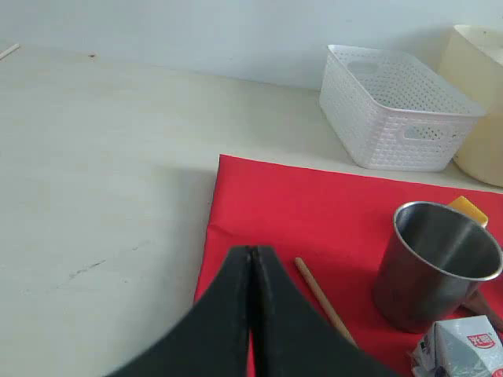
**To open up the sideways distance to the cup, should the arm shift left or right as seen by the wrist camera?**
Left

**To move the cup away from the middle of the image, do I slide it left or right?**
Right

